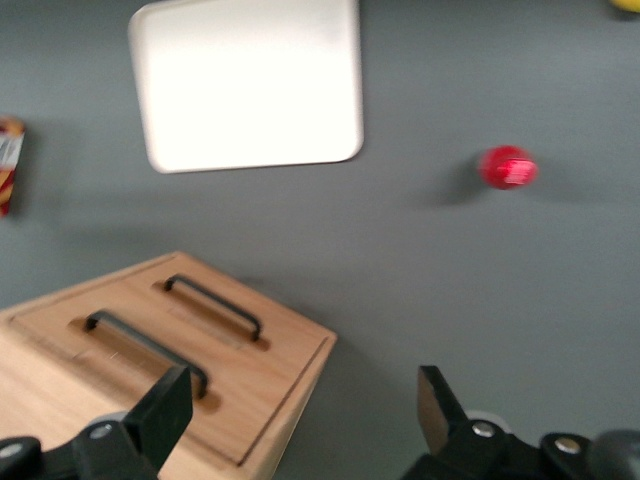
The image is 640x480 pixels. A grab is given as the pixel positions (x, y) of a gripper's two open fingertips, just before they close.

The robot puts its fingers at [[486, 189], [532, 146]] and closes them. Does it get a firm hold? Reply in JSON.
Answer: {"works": true}

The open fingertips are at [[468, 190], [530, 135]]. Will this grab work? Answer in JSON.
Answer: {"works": false, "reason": "slips"}

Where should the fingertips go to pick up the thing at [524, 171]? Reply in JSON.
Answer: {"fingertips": [[479, 195], [543, 142]]}

